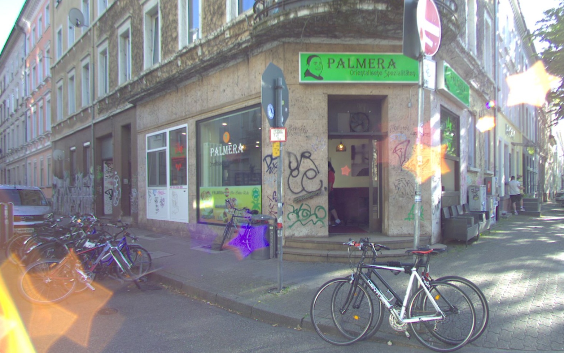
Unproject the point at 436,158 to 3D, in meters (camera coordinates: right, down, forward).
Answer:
(3.35, -0.37, 7.69)

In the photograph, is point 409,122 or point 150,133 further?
point 150,133

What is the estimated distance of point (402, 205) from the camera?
291 inches

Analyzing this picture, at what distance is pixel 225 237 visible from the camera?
27.8ft

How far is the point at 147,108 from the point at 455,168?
979 cm

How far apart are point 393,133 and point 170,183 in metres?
6.94

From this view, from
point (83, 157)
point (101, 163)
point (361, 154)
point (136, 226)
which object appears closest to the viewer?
point (361, 154)

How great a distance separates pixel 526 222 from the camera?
1348cm

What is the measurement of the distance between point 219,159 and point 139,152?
415cm

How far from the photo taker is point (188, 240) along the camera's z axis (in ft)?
33.0

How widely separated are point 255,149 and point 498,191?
941cm

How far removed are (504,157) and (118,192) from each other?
55.3ft

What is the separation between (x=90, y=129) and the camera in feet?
56.8

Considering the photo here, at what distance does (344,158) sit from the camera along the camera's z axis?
474 inches

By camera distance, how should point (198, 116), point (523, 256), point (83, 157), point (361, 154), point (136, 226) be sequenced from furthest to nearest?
point (83, 157) → point (136, 226) → point (361, 154) → point (198, 116) → point (523, 256)

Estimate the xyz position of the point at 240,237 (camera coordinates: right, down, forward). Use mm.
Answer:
(-911, 1322, 7971)

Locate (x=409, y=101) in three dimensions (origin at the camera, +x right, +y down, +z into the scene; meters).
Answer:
(2.67, -1.52, 7.51)

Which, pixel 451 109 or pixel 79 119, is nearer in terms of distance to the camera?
pixel 451 109

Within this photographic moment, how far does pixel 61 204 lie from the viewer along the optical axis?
69.3 ft

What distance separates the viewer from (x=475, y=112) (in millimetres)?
11239

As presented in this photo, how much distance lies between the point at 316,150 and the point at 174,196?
5.40 m

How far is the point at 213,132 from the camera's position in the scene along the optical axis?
410 inches
